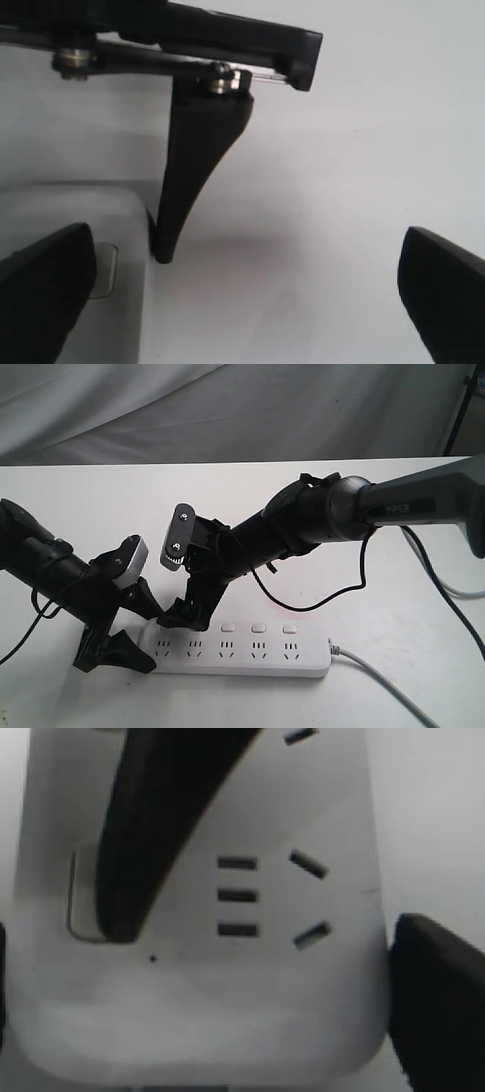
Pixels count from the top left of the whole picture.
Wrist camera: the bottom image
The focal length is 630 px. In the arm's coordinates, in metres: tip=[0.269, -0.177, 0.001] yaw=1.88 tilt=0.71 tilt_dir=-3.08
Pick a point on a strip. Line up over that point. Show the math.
Strip: at (207, 989)
Spot straight below the gripper: (200, 988)
Error right in the picture ≈ 0.000 m
Error up in the picture ≈ -0.001 m
Picture right, in the arm's axes = (cos(yaw), sin(yaw)) = (cos(1.88), sin(1.88)) = (-0.304, 0.953)
Picture up, in the arm's axes = (-sin(yaw), cos(yaw)) = (-0.953, -0.304)
Move = error right × picture right + error up × picture up = 0.000 × (-0.304, 0.953) + (-0.001) × (-0.953, -0.304) = (0.001, 0.000) m
New position = tip + move = (0.269, -0.177) + (0.001, 0.000) = (0.270, -0.177) m
Length of the move = √(0.001² + 0.000²) = 0.001 m
Already lined up (within 0.02 m)? 0.001 < 0.02, so yes
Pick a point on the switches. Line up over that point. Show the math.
Switches: at (81, 900)
Spot straight below the gripper: (200, 988)
Error right in the picture ≈ -0.024 m
Error up in the picture ≈ 0.015 m
Picture right, in the arm's axes = (cos(yaw), sin(yaw)) = (cos(1.88), sin(1.88)) = (-0.304, 0.953)
Picture up, in the arm's axes = (-sin(yaw), cos(yaw)) = (-0.953, -0.304)
Move = error right × picture right + error up × picture up = -0.024 × (-0.304, 0.953) + 0.015 × (-0.953, -0.304) = (-0.007, -0.027) m
New position = tip + move = (0.269, -0.177) + (-0.007, -0.027) = (0.262, -0.204) m
Length of the move = √((-0.007)² + (-0.027)²) = 0.028 m
Already lined up (within 0.02 m)? 0.028 ≥ 0.02, so no
